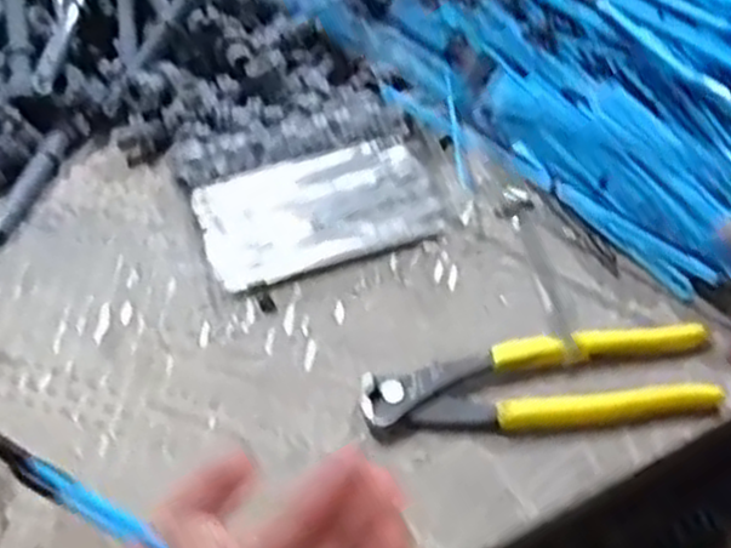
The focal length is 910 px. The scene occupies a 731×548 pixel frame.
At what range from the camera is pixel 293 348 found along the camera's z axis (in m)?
0.476

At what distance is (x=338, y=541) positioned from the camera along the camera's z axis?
27.5 cm

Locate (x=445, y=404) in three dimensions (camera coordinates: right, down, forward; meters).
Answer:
(0.039, 0.062, 0.430)

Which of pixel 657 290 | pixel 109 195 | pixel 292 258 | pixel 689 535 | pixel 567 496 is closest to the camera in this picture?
pixel 567 496

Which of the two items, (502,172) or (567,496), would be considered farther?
(502,172)

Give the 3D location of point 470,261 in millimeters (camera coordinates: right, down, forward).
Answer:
(58, -7, 494)

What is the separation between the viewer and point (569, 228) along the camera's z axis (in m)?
0.491

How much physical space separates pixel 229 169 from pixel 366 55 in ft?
0.360

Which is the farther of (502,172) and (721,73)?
(502,172)

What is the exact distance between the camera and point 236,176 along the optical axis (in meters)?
0.554

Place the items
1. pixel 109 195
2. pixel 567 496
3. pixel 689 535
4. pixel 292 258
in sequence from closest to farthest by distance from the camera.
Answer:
1. pixel 567 496
2. pixel 292 258
3. pixel 109 195
4. pixel 689 535

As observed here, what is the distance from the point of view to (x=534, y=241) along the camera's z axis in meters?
0.493

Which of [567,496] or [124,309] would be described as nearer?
[567,496]

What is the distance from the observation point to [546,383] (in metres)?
0.431

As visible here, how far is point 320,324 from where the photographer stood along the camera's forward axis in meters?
0.483

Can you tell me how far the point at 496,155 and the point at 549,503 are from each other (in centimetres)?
22.0

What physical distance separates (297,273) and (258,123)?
106 mm

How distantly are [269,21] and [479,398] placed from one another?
29.8cm

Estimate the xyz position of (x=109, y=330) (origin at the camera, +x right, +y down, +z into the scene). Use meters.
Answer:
(-0.124, 0.030, 0.507)

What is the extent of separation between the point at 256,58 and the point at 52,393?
0.748ft

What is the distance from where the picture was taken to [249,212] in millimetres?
536

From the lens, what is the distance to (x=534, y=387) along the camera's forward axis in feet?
1.412

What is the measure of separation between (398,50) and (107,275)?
215 millimetres
